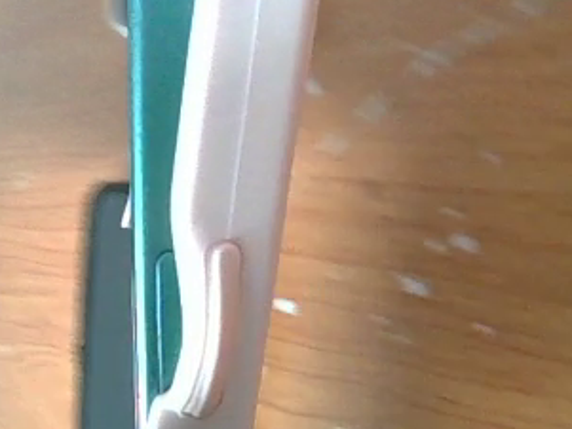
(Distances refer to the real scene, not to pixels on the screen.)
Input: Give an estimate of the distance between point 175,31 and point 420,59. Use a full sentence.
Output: Point 420,59 lies at a distance from point 175,31 of about 9.8 cm.
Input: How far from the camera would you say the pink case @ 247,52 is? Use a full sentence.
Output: The estimated depth of the pink case @ 247,52 from the camera is 6.4 cm.
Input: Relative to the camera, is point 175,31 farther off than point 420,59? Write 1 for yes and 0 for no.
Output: 0
